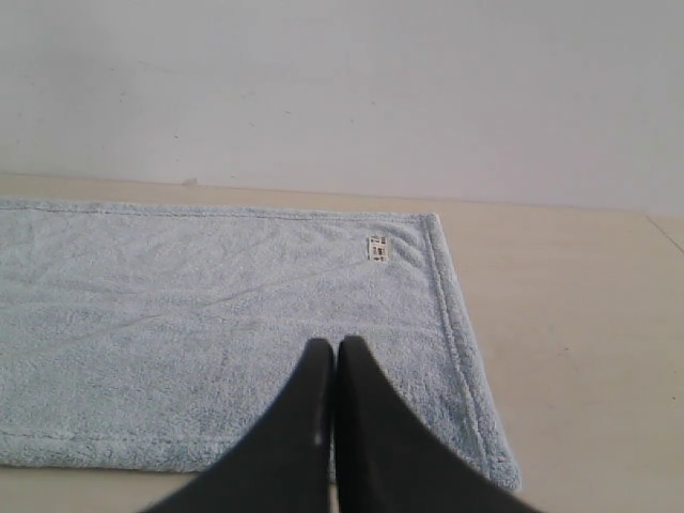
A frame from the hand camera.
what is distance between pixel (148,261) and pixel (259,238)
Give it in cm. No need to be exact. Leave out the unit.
12

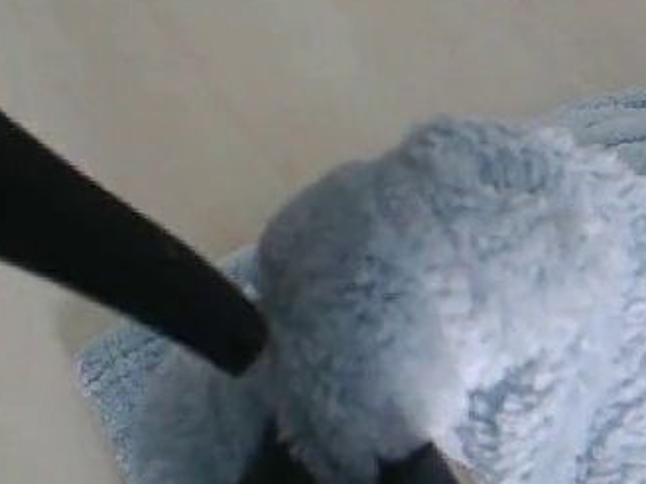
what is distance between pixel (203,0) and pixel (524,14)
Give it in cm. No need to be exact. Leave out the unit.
13

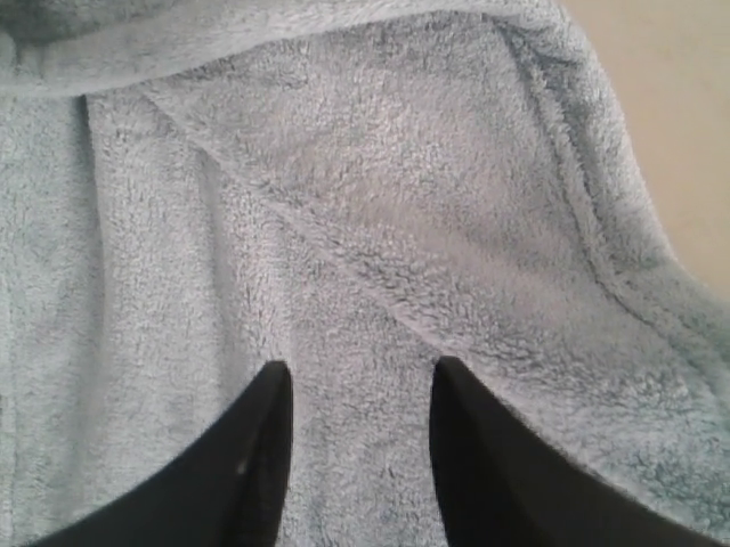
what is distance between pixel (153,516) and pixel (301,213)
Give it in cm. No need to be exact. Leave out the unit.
14

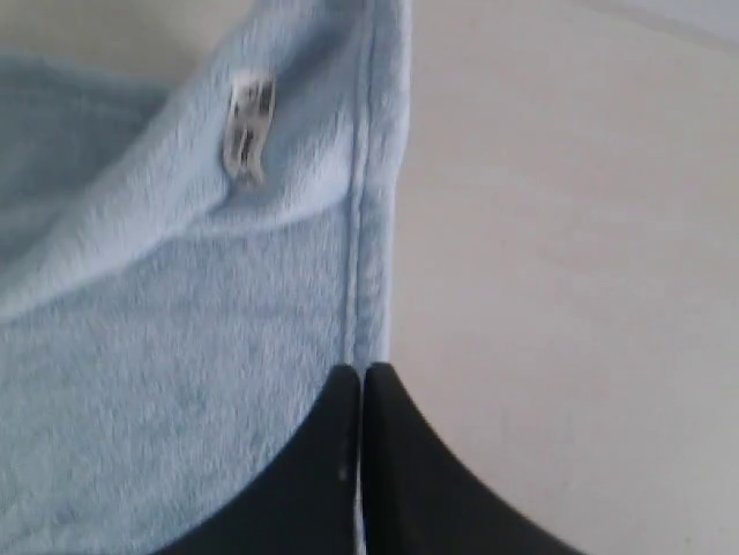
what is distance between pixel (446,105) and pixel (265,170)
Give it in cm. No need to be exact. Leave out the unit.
11

